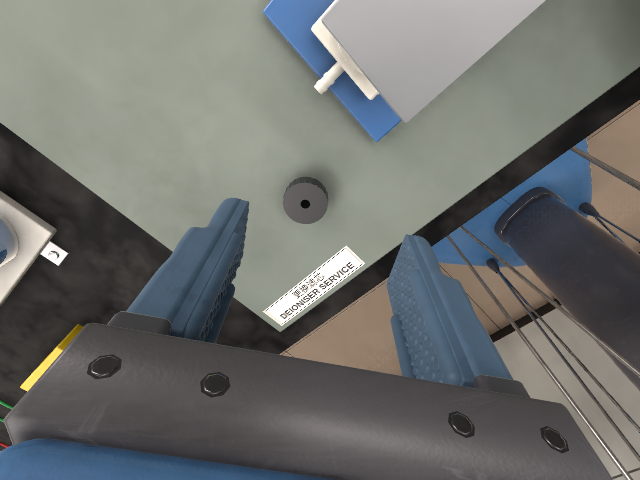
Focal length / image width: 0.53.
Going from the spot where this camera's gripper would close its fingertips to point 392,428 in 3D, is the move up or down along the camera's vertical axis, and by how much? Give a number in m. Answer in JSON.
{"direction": "down", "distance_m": 0.029}

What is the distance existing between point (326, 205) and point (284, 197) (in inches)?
1.50

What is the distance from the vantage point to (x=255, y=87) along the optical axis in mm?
288

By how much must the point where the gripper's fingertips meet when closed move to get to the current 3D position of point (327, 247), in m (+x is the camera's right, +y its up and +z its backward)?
(0.007, -0.006, -0.208)

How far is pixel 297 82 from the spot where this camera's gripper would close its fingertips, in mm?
187

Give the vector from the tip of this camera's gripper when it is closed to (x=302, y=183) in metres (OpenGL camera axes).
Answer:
(-0.016, 0.051, -0.149)

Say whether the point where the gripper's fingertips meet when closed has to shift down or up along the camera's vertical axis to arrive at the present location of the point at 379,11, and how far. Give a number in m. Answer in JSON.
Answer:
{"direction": "up", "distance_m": 0.076}

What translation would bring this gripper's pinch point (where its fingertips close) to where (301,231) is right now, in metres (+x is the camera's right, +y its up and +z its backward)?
(-0.020, 0.011, -0.199)

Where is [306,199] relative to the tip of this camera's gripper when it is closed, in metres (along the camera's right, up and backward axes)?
(-0.013, 0.038, -0.156)

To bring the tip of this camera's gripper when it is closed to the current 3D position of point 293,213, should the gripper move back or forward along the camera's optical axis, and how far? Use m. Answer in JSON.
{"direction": "forward", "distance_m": 0.163}

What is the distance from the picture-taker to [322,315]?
0.417 m

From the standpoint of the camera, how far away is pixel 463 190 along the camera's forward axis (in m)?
0.327

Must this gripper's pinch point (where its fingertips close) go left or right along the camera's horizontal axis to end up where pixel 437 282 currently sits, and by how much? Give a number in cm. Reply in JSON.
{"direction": "right", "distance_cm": 3.9}

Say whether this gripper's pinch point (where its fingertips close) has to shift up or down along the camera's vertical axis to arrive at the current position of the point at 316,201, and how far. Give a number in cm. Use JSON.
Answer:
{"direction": "up", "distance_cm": 3.7}

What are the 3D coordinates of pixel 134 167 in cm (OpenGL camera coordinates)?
(-17.3, 6.7, -32.4)

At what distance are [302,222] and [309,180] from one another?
3.9cm

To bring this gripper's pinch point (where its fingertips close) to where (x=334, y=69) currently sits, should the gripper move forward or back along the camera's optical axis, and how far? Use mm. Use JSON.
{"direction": "forward", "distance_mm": 101}

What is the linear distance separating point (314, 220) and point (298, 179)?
4.0 centimetres

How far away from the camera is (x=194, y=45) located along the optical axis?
0.274 metres

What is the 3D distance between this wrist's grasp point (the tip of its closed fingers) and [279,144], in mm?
183
